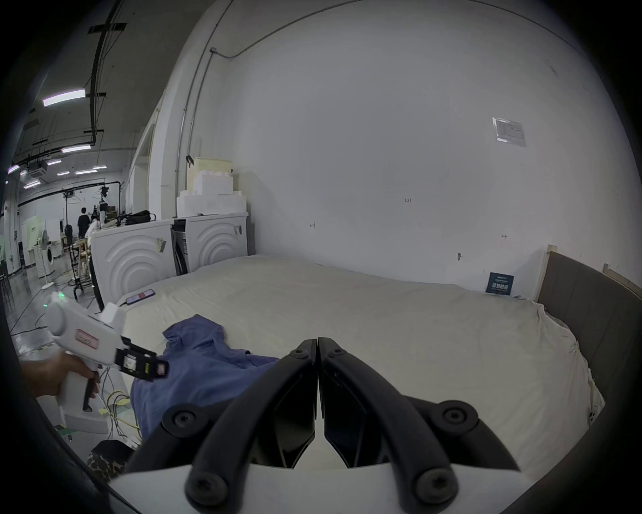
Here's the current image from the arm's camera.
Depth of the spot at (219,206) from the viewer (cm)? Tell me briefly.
130.6 cm from the camera.
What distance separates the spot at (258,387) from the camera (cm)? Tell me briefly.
Approximately 5.8 cm.
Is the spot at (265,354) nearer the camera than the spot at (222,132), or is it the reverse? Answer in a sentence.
Pretty sure it's the spot at (265,354).
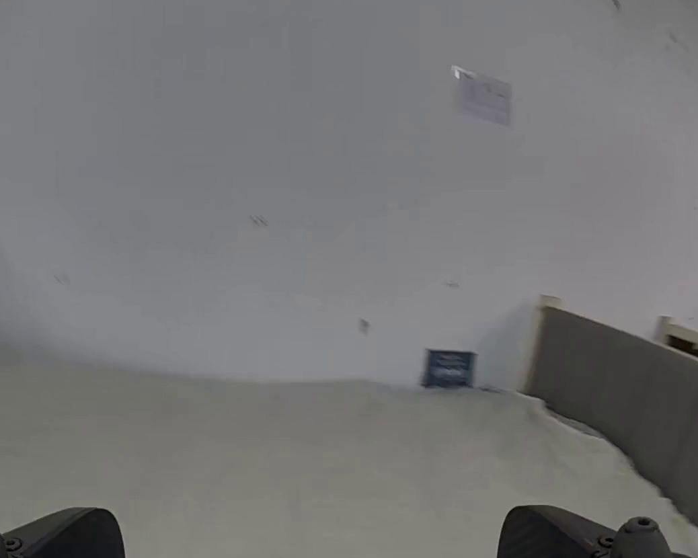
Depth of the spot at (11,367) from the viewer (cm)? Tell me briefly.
81.1 cm from the camera.
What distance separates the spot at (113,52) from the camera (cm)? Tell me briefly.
Approximately 93.5 cm.
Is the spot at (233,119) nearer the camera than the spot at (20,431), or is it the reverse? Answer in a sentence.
Pretty sure it's the spot at (20,431).
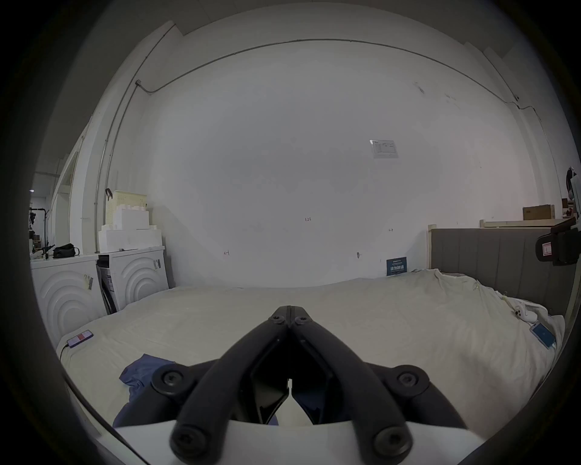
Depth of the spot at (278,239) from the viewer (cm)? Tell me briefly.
122.8 cm from the camera.
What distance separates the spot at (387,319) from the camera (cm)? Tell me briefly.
Approximately 55.0 cm.
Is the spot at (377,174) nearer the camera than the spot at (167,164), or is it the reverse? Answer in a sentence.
Pretty sure it's the spot at (377,174).
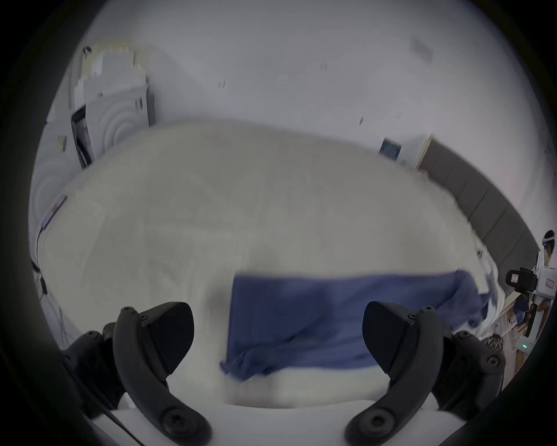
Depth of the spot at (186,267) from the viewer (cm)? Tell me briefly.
21.5 cm from the camera.
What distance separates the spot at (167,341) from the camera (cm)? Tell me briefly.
Approximately 5.2 cm.
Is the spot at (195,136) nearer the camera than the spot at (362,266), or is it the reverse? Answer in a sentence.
Pretty sure it's the spot at (362,266).
